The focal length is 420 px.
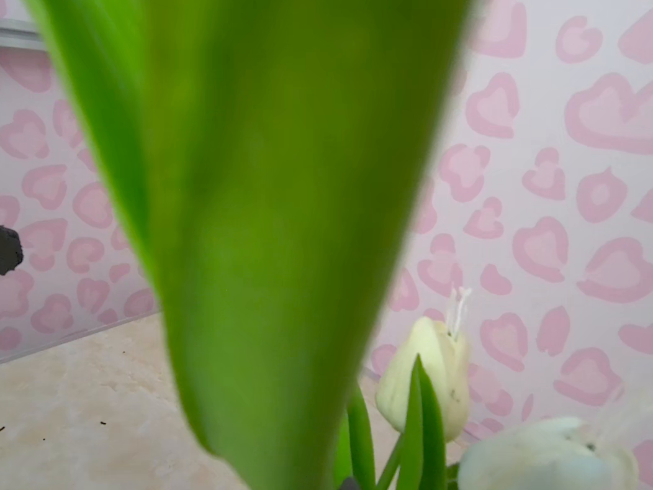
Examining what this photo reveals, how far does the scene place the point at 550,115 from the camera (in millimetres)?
439

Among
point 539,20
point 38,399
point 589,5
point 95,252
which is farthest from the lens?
point 95,252

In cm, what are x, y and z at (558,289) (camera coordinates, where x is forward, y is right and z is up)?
(45.4, 24.6, -4.5)

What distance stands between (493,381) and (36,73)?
0.710 m

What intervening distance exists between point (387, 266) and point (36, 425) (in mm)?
545

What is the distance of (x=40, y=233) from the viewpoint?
2.016 feet

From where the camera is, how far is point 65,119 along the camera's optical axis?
0.601 meters

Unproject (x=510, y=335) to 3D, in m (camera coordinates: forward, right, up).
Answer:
(0.495, 0.214, -0.100)

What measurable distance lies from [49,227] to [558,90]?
69.0 cm

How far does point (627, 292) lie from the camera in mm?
414

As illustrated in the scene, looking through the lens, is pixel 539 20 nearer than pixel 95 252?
Yes

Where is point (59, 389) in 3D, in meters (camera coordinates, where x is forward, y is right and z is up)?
(0.509, -0.340, -0.172)

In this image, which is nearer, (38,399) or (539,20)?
(539,20)

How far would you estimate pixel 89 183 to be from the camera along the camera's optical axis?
64.6 centimetres

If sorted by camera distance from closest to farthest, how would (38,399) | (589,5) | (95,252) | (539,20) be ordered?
(589,5), (539,20), (38,399), (95,252)

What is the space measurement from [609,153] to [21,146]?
71.2cm

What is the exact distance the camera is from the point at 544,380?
476 mm

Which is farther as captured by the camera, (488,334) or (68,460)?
(488,334)

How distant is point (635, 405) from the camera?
42.2cm

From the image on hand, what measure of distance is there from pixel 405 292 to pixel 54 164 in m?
0.542

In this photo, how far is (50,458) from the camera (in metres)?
0.418

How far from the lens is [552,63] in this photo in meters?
0.431

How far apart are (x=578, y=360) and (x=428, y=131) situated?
479 millimetres
